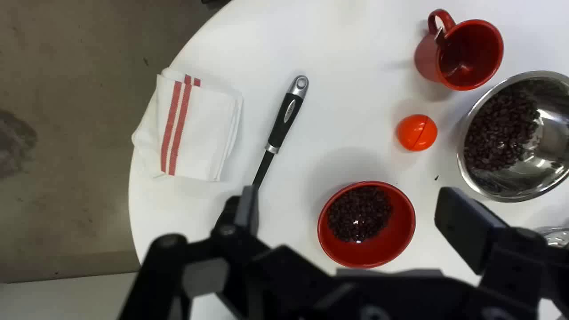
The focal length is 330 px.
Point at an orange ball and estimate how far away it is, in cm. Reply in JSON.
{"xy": [416, 132], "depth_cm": 49.9}
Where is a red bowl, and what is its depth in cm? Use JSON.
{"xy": [396, 240], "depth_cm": 58.1}
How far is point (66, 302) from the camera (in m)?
1.406
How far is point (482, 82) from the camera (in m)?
0.433
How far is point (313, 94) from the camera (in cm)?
52.5
